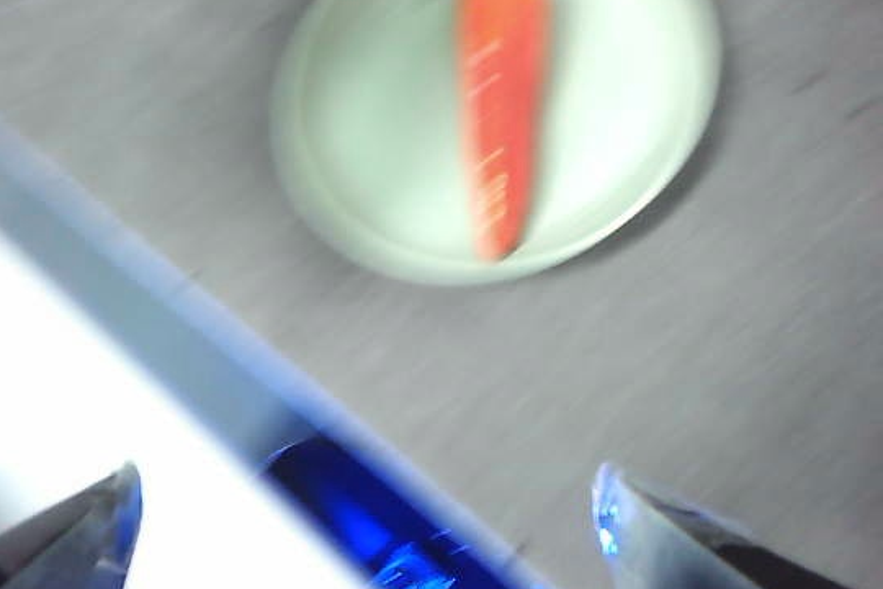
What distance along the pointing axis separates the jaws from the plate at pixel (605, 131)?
9.5 in
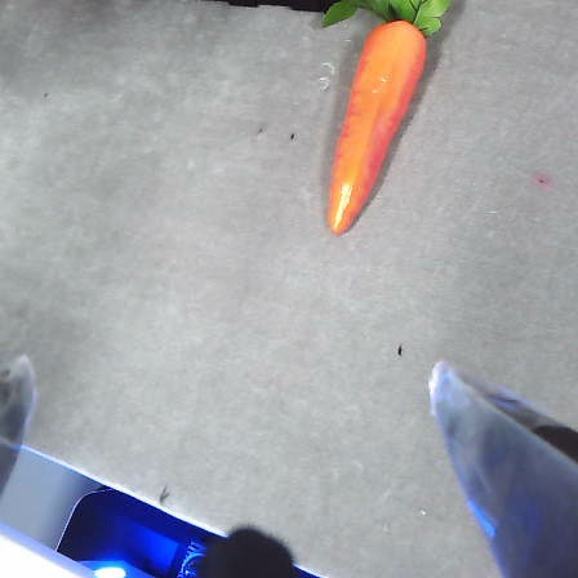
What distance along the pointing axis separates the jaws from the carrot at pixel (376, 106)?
10.2 in
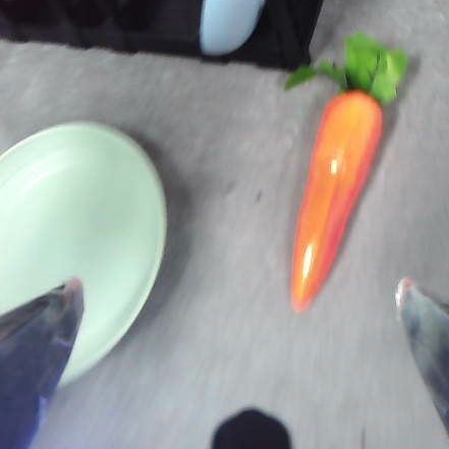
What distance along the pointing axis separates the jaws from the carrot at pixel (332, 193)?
6.2 in
